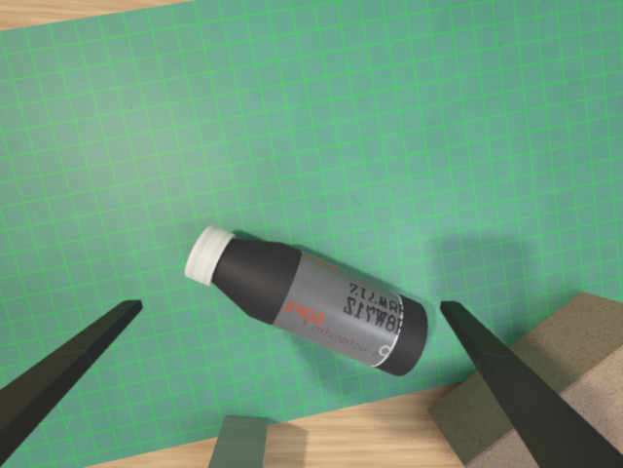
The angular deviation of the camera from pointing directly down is 6 degrees.
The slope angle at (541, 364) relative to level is 90 degrees.
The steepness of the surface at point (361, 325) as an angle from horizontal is 8 degrees.
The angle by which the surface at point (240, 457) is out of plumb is 0 degrees.
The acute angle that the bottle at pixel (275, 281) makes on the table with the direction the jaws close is 25 degrees.
